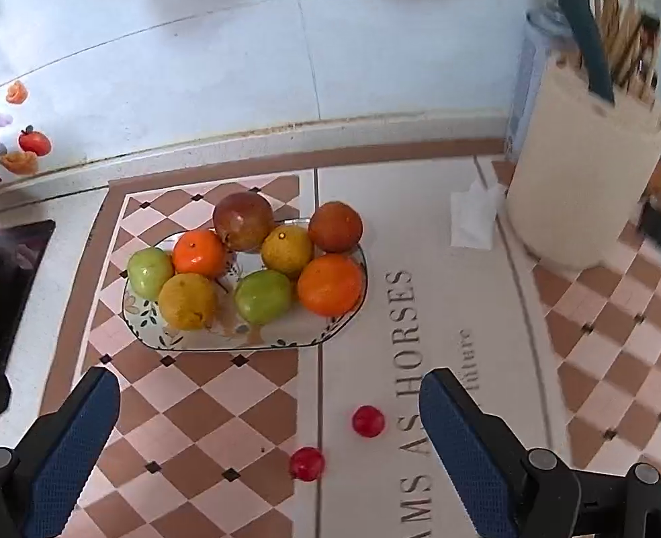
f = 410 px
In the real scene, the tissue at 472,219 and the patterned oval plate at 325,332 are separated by 221 millimetres, point to point.
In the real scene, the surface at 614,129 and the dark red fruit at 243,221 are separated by 383 millimetres, point to point.
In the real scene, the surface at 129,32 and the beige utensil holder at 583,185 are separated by 537 millimetres, point to point.
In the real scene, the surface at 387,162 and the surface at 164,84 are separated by 323 millimetres, point to point.
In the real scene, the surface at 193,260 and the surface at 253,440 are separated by 203 millimetres, point to point.
